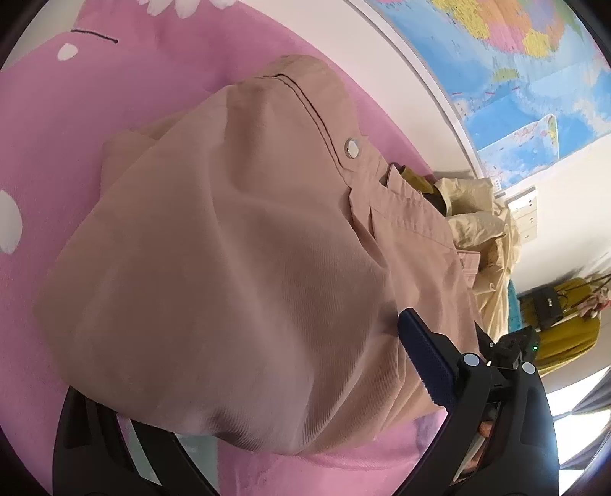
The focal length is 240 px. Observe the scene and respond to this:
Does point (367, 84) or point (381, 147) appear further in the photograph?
point (381, 147)

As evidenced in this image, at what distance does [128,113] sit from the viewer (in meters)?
0.105

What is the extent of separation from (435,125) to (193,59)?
0.317m

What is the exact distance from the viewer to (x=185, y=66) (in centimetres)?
17.5

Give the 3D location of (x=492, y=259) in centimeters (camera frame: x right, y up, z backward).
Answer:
(30.8, -2.1, -30.0)

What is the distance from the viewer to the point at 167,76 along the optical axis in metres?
0.133

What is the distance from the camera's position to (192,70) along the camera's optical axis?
0.593 feet

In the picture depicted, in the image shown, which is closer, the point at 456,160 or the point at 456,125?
the point at 456,125

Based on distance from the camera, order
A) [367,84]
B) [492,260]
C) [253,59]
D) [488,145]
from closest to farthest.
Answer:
[253,59]
[367,84]
[488,145]
[492,260]

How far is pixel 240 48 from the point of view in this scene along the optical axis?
0.176 m

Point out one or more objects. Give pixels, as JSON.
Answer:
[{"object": "snap button", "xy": [352, 148]}, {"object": "pink blanket", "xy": [57, 126]}, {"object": "pink jacket", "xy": [214, 267]}]

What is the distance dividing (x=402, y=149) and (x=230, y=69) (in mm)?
243

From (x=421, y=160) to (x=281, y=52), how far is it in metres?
0.248

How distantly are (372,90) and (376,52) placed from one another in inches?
2.11

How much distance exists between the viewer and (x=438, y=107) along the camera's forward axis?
0.235m

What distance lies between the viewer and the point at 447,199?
30.6 centimetres

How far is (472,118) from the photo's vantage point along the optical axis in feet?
0.760

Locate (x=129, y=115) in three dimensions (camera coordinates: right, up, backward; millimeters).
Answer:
(-117, 87, -105)
